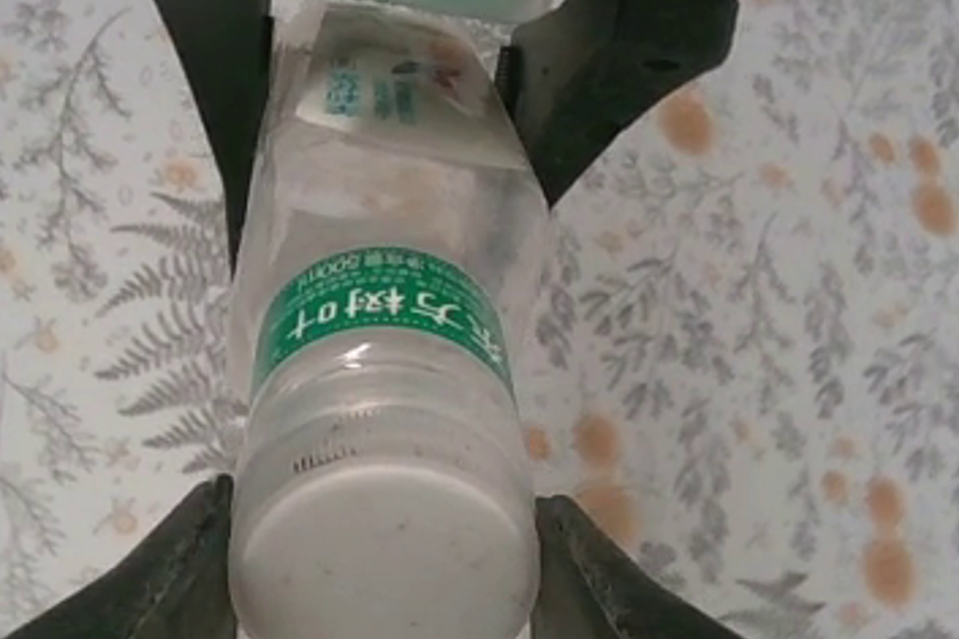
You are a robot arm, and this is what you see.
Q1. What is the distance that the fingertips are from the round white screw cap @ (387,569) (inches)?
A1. Roughly 0.7 inches.

